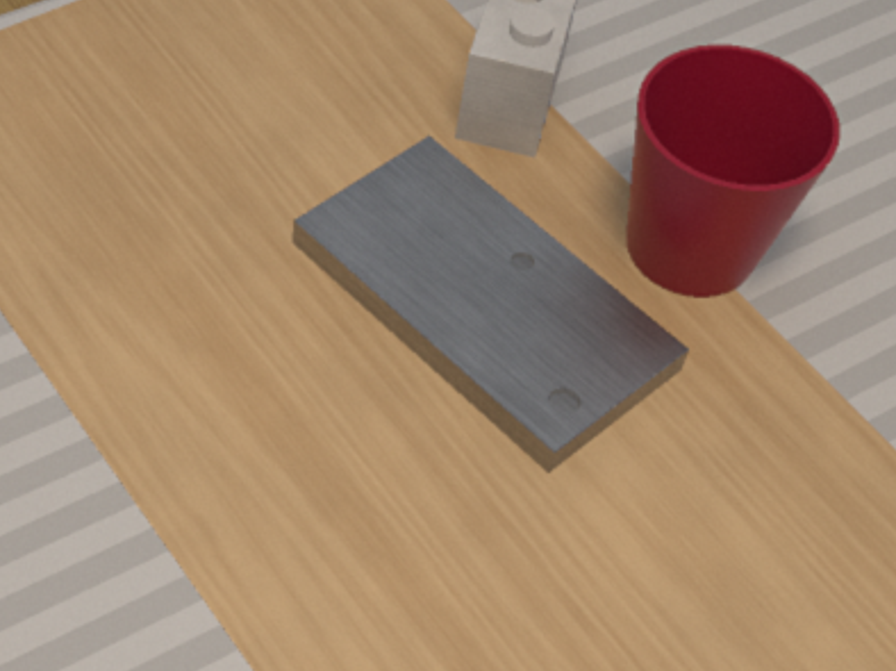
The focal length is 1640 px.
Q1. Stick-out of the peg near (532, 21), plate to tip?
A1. approximately 0.7 centimeters

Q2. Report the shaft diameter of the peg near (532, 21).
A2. approximately 2.1 centimeters

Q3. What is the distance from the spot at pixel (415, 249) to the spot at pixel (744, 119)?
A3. approximately 16.6 centimeters

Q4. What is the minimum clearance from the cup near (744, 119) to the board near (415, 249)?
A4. approximately 2.6 centimeters

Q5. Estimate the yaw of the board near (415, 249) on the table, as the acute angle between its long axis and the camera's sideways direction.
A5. approximately 46°

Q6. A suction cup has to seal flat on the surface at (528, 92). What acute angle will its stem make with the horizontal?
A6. approximately 0°

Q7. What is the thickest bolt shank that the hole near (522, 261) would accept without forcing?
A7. approximately 1.1 centimeters

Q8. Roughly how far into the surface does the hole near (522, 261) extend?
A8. approximately 0.3 centimeters

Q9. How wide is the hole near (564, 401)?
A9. approximately 1.4 centimeters

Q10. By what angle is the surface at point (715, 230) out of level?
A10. approximately 81°

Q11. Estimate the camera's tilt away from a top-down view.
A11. approximately 39°

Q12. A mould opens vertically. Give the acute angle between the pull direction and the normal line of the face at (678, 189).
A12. approximately 81°

